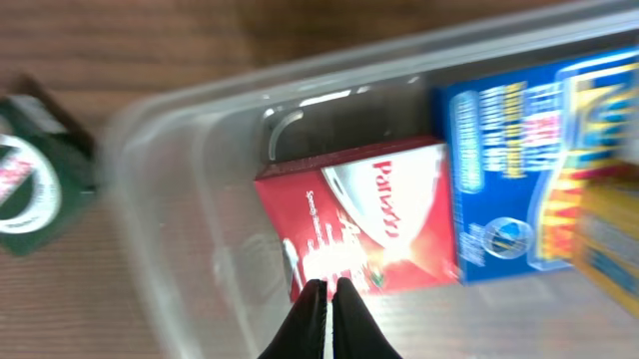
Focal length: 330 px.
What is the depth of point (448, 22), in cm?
15.9
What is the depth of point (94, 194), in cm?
17.6
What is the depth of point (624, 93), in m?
0.133
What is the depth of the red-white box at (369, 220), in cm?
15.3
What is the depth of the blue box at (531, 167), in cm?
14.3
